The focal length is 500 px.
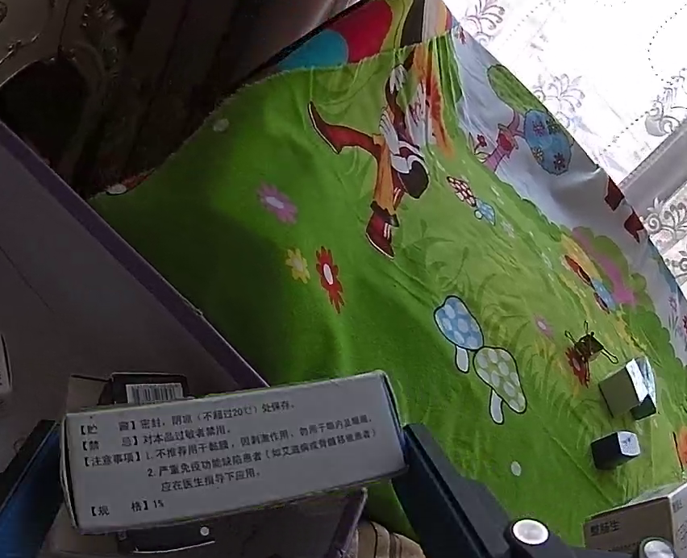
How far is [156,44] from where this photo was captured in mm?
590

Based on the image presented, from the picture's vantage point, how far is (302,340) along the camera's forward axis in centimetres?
24.2

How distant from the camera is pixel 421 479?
3.80 inches

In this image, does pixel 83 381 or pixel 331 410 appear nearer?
pixel 331 410

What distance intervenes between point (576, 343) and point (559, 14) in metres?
0.497

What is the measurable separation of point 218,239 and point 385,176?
19.3cm

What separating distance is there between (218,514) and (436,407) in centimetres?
21.8

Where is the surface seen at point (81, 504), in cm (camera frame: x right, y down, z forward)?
(-4.5, 4.1, 7.4)

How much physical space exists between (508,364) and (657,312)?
463 mm

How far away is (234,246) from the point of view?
239mm

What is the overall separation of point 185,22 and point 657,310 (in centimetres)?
78.8

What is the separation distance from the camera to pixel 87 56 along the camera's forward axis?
56.1 centimetres

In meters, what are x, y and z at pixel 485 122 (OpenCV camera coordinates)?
(0.189, -0.198, 0.604)

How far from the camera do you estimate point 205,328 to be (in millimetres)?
223

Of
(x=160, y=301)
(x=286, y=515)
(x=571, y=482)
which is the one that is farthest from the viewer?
(x=571, y=482)

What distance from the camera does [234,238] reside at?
0.240 metres

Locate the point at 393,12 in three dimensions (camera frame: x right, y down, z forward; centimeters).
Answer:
(5.1, -21.5, 36.5)

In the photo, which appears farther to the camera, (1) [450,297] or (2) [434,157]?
(2) [434,157]

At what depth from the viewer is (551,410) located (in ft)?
1.195

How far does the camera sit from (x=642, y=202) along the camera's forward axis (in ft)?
2.398

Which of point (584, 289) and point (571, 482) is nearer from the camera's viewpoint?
point (571, 482)

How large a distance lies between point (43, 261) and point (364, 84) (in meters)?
0.272

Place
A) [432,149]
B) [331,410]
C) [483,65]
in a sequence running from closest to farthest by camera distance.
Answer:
1. [331,410]
2. [432,149]
3. [483,65]
